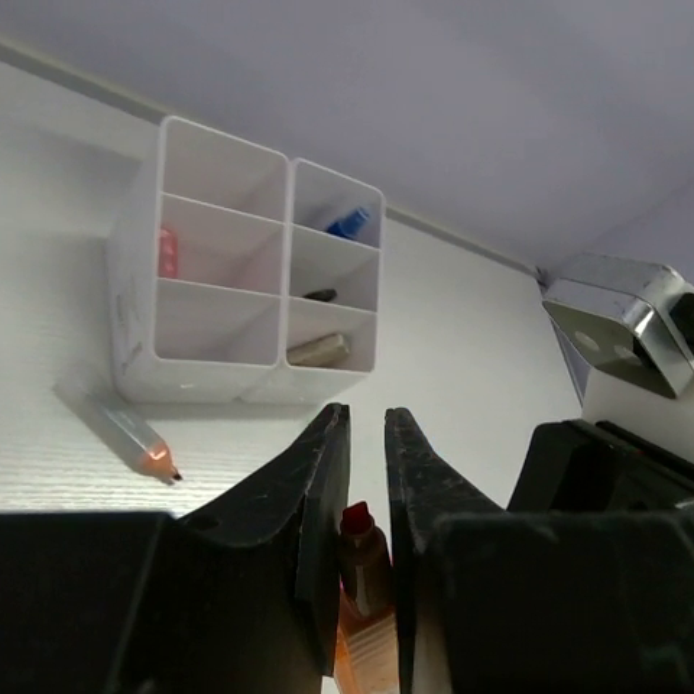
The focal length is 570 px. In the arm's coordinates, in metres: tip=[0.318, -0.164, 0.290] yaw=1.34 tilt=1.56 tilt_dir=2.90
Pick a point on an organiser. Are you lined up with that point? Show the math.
Organiser: at (204, 333)
Going straight down, the gripper lands at: (74, 617)
Error right in the image ≈ 0.021 m
Error up in the image ≈ 0.198 m
Image right, in the arm's axes = (cos(yaw), sin(yaw)) = (cos(1.34), sin(1.34)) = (0.229, 0.973)
Image up, in the arm's axes = (-sin(yaw), cos(yaw)) = (-0.973, 0.229)
Move = error right × image right + error up × image up = 0.021 × (0.229, 0.973) + 0.198 × (-0.973, 0.229) = (-0.188, 0.066) m
Target = tip + move = (0.318, -0.164) + (-0.188, 0.066) = (0.130, -0.098) m
Length of the move = √((-0.188)² + 0.066²) = 0.199 m
Lined up (within 0.02 m)? 0.199 ≥ 0.02, so no
